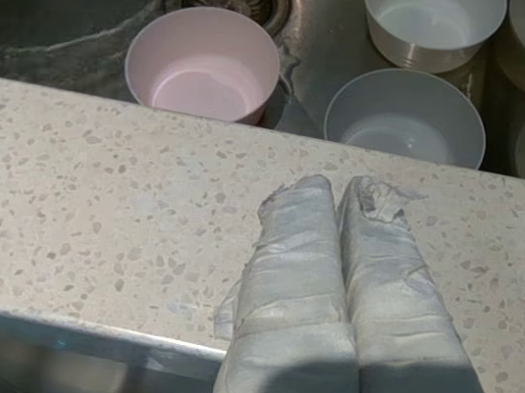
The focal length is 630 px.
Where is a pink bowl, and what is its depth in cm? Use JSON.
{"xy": [202, 58], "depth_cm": 58.8}
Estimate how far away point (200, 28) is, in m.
0.573
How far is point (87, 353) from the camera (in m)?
0.217
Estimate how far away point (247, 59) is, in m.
0.576
